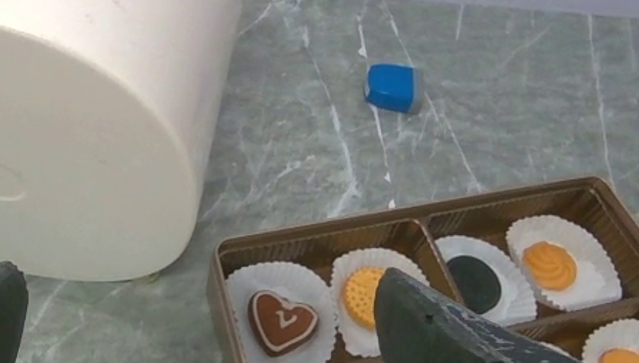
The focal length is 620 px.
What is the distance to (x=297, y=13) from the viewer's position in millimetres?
656

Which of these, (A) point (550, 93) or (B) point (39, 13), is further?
(A) point (550, 93)

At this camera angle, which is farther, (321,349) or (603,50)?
(603,50)

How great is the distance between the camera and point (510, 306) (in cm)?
49.0

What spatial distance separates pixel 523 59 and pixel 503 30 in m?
0.044

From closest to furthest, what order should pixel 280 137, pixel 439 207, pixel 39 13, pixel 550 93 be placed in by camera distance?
pixel 39 13 < pixel 439 207 < pixel 280 137 < pixel 550 93

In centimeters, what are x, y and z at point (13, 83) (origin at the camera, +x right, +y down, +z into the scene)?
(-13.4, -4.3, 25.6)

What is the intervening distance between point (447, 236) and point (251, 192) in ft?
0.521

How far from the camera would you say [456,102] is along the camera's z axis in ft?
2.050

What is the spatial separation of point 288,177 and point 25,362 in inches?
9.97

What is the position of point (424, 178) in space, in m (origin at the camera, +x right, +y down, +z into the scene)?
(0.089, -0.002, 0.559)

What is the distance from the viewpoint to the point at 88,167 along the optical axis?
0.302 meters

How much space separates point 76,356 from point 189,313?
8.4 centimetres

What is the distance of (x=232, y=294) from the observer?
43.3cm

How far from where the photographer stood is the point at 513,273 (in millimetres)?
498

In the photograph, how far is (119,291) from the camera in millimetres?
432

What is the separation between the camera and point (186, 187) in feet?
1.025

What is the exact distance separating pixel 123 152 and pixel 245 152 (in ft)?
0.802

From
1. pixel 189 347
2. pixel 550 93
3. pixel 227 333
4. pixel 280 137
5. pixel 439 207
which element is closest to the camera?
pixel 227 333

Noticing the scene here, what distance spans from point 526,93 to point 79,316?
0.476m

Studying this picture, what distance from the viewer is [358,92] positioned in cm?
60.5

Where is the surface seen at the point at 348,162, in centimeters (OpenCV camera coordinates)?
(2.3, -1.6, 55.0)

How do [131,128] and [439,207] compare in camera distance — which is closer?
[131,128]
